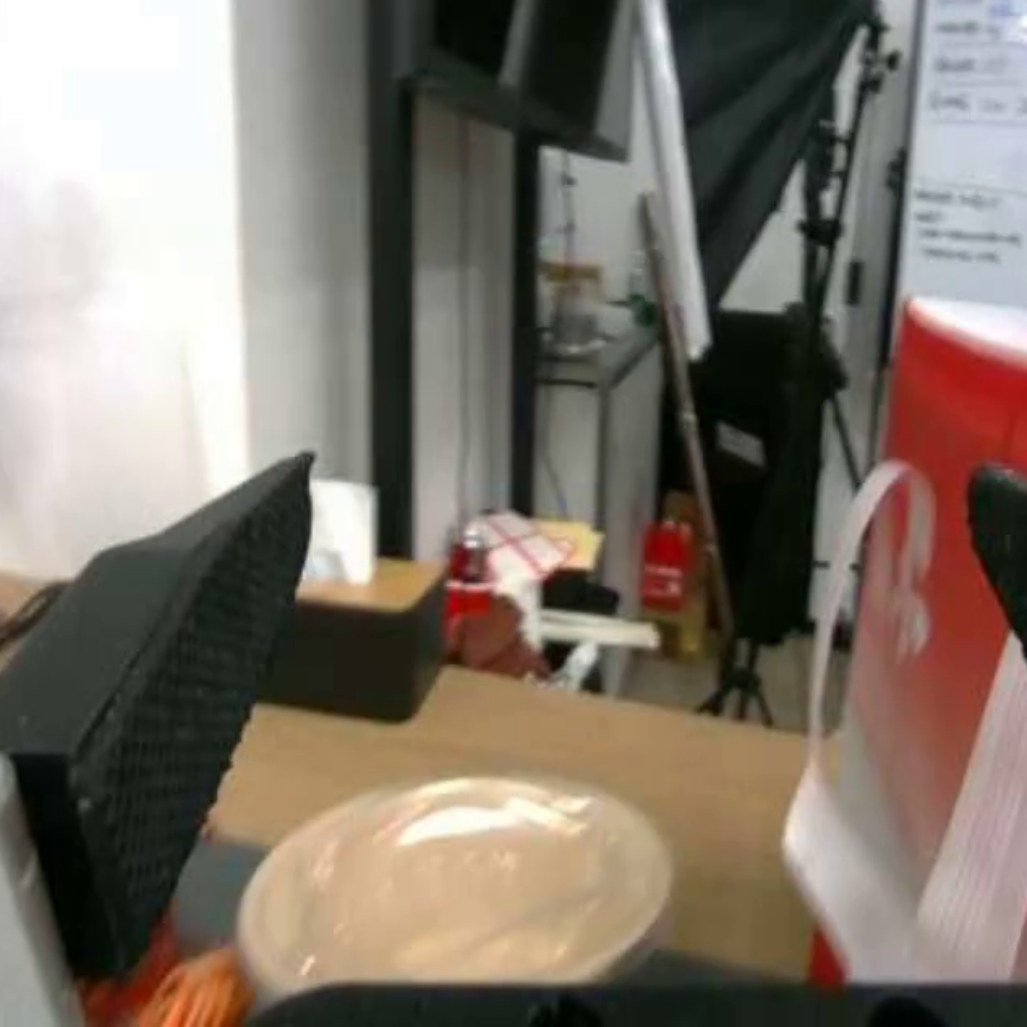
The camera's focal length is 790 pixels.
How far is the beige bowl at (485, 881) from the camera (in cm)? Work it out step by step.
True span ≈ 21.6 cm
Edges: (244, 897), (670, 870)
Apparent span = √((670 - 244)² + (897 - 870)²) = 427 px
Depth = focal length × true span / apparent span = 790 × 21.6 / 427 = 40.0 cm
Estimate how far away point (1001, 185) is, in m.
1.993
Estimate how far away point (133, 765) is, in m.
0.076
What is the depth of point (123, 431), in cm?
72.5
